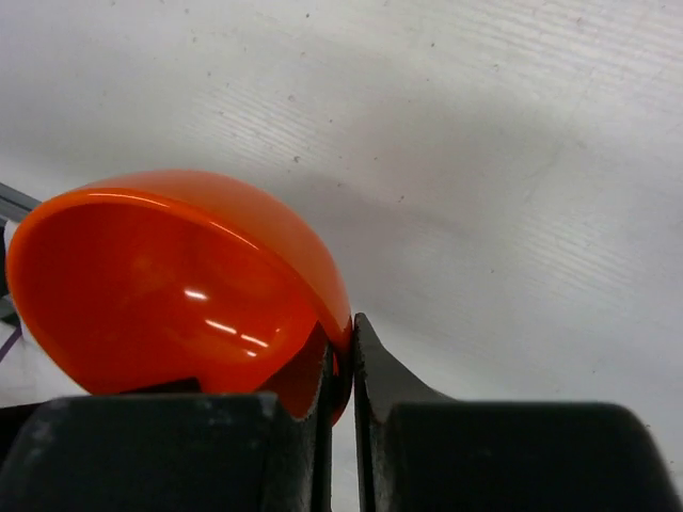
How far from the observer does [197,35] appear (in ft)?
0.821

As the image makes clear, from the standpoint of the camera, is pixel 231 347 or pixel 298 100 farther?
pixel 298 100

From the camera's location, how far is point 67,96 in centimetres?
29.3

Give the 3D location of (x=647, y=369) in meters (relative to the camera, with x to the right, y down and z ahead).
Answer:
(0.174, 0.063, 0.243)

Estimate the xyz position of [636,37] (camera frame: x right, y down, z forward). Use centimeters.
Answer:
(13.2, -10.4, 19.1)

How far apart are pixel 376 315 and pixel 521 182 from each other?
0.122 meters

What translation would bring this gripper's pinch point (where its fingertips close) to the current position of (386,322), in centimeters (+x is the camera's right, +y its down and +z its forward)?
(2.6, 2.2, 13.3)

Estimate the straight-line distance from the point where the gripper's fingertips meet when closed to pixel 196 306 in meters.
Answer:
0.068

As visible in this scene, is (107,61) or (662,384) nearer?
(662,384)

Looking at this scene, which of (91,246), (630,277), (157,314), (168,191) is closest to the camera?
(168,191)

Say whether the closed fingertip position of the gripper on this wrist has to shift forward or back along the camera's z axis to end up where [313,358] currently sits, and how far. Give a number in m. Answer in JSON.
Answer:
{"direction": "back", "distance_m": 0.050}

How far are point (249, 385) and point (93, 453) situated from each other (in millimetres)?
148

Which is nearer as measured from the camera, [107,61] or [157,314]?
[157,314]

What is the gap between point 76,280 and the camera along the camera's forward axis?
0.479 feet

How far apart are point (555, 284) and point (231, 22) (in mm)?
242

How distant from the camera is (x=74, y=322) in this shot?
149mm

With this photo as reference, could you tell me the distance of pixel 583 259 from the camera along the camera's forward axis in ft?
0.761

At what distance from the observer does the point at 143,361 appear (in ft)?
0.540

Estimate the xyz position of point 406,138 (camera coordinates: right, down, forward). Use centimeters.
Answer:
(3.2, -7.0, 23.7)

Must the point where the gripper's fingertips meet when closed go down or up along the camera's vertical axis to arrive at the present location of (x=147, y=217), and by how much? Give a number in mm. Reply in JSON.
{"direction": "up", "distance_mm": 35}

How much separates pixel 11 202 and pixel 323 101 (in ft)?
0.940

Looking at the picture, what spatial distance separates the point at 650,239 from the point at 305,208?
0.639 feet

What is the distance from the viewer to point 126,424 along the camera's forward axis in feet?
0.108

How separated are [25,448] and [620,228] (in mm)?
255

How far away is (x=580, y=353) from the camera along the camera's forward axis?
251mm

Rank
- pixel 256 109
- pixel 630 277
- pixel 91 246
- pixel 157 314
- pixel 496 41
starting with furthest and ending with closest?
pixel 256 109
pixel 630 277
pixel 496 41
pixel 157 314
pixel 91 246

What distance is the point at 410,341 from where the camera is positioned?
282mm
